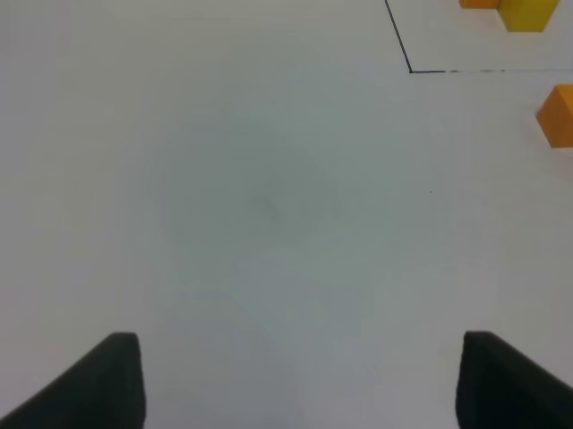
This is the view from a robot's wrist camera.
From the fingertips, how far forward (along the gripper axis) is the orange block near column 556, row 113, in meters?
0.362
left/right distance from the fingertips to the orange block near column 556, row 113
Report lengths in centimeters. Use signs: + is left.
-22.5
